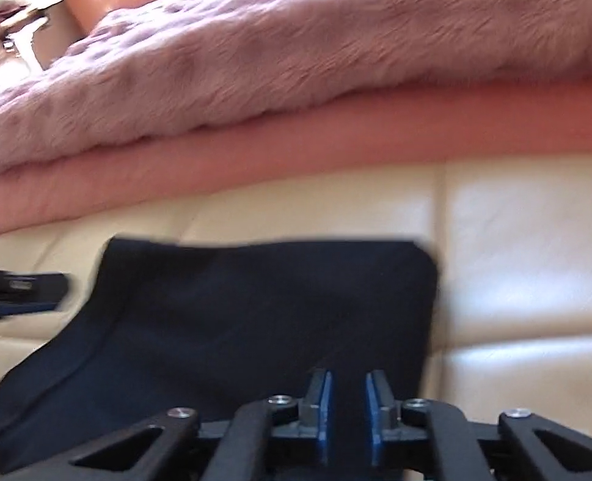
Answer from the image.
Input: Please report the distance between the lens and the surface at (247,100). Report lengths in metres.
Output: Approx. 0.391 metres
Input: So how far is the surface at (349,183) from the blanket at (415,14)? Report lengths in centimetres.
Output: Approx. 15.0 centimetres
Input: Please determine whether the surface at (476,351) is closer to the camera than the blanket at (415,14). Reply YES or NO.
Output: YES
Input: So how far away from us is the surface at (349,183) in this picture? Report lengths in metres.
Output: Approx. 0.329 metres
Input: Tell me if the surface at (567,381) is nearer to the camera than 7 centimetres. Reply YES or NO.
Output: NO
